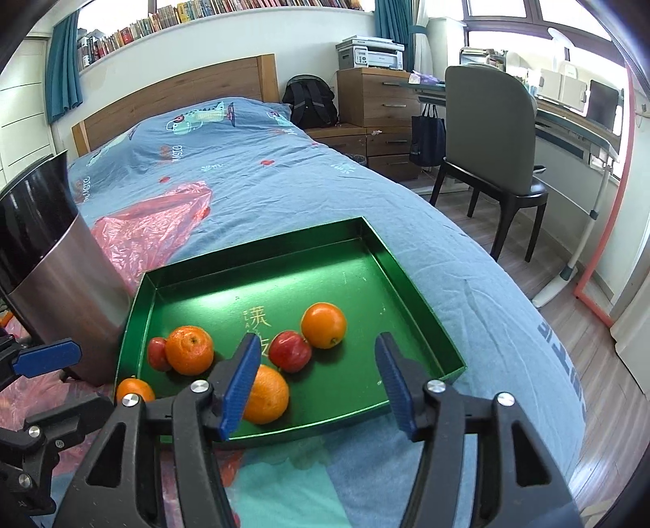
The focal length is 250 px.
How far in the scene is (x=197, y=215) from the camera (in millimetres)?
427

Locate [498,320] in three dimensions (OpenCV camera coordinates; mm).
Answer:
(181, 47, 199)

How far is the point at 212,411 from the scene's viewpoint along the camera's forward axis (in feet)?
0.22

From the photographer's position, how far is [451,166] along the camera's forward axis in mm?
849

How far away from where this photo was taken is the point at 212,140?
973mm

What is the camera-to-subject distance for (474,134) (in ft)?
2.25

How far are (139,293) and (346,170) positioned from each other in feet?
1.61

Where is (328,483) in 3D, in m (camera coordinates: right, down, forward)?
(0.007, 0.145, 0.126)

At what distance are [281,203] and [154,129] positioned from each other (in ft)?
3.44

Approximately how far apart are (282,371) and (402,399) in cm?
14.2

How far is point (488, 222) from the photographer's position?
49.26 inches

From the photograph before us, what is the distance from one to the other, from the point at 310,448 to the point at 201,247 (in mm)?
304

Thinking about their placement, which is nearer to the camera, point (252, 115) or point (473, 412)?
point (473, 412)

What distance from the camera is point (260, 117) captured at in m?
1.09

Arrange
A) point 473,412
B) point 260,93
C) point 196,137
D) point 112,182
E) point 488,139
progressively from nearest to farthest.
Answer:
point 473,412 < point 488,139 < point 112,182 < point 196,137 < point 260,93

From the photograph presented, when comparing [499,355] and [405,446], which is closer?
[405,446]

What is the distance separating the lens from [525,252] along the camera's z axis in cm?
103.2

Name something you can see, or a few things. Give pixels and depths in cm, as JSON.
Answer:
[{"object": "green tray", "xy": [410, 321], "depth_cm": 22.2}]
